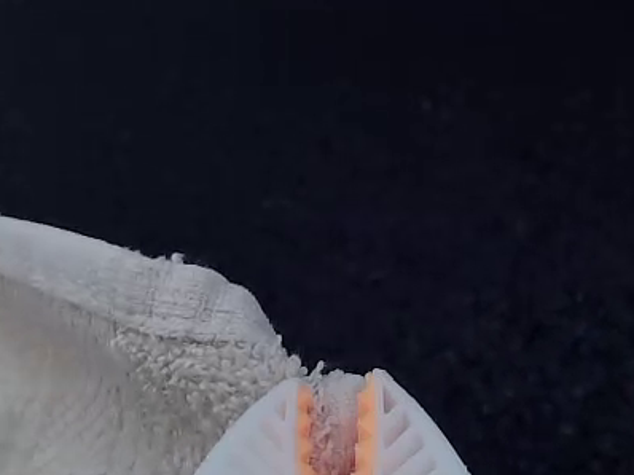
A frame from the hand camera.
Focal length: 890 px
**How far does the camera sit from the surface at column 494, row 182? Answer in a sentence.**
That's 25.7 cm.

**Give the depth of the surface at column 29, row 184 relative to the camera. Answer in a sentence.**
It's about 31.7 cm away.

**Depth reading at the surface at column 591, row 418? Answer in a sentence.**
I'd say 20.8 cm.

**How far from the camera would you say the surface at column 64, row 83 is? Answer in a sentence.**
I'd estimate 34.5 cm.

